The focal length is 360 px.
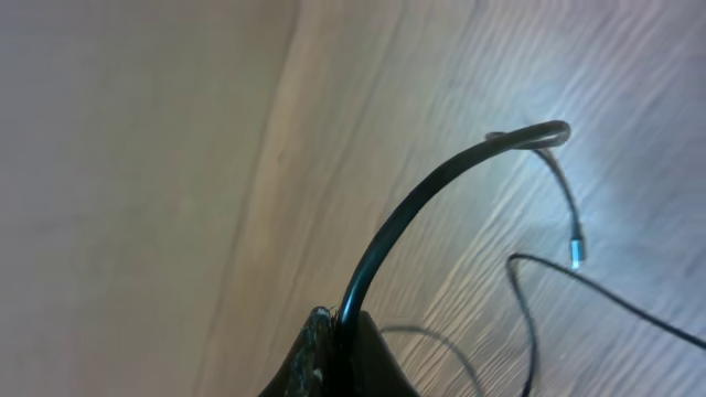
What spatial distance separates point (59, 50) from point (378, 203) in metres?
0.387

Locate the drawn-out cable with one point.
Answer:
(429, 193)

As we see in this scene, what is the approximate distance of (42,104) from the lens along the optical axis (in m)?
0.365

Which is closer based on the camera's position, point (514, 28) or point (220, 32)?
point (514, 28)

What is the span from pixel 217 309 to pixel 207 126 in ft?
1.417

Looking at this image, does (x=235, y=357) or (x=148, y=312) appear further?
(x=235, y=357)

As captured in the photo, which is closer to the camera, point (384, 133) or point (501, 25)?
point (501, 25)

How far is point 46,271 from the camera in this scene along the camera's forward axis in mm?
461

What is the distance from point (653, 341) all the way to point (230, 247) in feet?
2.089

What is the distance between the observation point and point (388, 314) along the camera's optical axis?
1.647ft

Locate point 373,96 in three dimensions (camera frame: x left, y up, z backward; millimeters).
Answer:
(-31, 132, -471)

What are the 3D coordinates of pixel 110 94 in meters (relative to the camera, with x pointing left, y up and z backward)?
(0.273, 0.117, -0.405)

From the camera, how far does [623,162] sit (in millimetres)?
324

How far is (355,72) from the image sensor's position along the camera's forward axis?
483mm

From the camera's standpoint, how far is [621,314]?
0.340 m

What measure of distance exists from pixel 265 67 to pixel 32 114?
0.937 feet

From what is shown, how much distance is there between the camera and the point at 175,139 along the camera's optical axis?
0.495m

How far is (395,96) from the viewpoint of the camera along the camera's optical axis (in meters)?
0.452
